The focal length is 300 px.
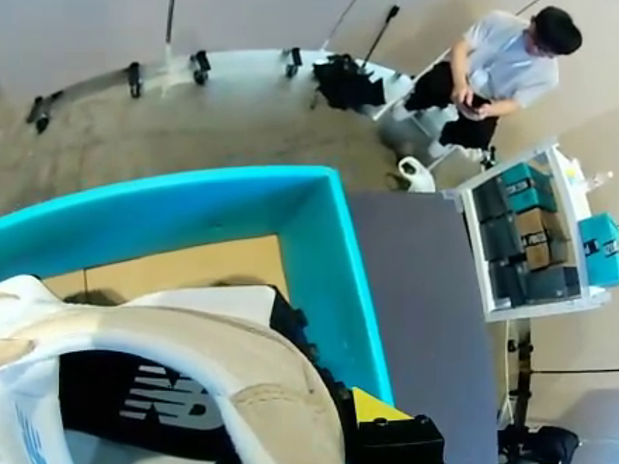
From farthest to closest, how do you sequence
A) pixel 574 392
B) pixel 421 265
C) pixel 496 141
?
pixel 496 141
pixel 574 392
pixel 421 265

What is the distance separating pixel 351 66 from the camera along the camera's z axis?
1.46m

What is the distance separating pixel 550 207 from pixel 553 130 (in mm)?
649

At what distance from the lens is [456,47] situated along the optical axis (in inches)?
40.04

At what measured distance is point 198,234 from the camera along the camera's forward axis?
9.82 inches

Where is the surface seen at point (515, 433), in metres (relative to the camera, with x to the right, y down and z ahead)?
(0.978, 0.913, 0.894)

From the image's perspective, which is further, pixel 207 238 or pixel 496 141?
pixel 496 141

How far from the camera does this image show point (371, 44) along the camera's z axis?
1413mm

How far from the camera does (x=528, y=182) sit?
1.15 meters

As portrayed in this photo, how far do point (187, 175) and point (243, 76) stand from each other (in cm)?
143.9

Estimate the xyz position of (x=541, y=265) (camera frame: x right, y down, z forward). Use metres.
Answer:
(1.091, 0.109, 1.083)

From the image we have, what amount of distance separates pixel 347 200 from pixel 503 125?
2.06 metres

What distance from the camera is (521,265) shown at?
3.890ft

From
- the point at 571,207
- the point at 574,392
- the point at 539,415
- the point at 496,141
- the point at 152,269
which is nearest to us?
the point at 152,269

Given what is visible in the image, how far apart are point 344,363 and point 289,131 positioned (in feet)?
4.16

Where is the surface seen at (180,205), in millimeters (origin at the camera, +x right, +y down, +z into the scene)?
(-87, -20, 187)

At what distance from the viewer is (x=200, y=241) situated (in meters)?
0.27

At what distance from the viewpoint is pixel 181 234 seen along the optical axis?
23.7 centimetres

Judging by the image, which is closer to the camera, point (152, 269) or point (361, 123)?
point (152, 269)

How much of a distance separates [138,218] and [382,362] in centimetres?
19.1

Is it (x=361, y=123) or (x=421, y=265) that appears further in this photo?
(x=361, y=123)

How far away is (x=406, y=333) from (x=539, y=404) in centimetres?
182.1

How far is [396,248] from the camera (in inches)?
15.15
